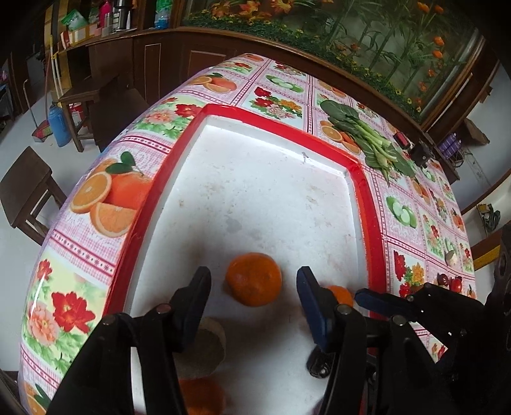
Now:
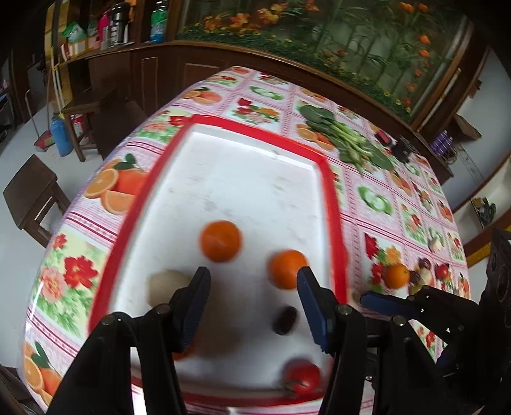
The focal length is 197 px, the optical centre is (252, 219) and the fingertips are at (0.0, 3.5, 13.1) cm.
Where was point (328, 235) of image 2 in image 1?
[365, 258]
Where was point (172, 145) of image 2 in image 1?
[182, 141]
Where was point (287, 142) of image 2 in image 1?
[315, 142]
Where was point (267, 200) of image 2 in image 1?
[299, 217]
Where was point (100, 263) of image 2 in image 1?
[96, 302]
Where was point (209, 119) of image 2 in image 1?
[225, 110]
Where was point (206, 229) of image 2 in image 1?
[229, 259]
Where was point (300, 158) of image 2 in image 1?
[330, 162]
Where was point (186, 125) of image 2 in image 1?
[198, 117]
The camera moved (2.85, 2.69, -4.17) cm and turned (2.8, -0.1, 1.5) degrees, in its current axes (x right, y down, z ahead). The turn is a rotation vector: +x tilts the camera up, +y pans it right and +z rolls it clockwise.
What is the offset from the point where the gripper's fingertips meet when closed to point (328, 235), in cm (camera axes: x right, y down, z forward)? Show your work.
Same point in image 1: (365, 258)
Lens distortion: too large to triangulate
Estimated depth ~ 21.4 cm
Right of the camera ~ 8.6 cm
Down from the camera ~ 1.7 cm
Offset = (right, down, depth) - fingertips = (8.6, 1.7, 21.4) - (0.0, 3.5, 13.1) = (8.6, -1.8, 8.3) cm
Between the fingers? no
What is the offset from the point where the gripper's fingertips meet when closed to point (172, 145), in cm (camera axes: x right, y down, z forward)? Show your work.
Same point in image 1: (182, 141)
Lens distortion: too large to triangulate
Estimated depth ~ 20.1 cm
Right of the camera ~ -9.3 cm
Down from the camera ~ -8.6 cm
Offset = (right, down, depth) - fingertips = (-9.3, -8.6, 20.1) - (0.0, 3.5, 13.1) = (-9.3, -12.1, 7.0) cm
Between the fingers? no
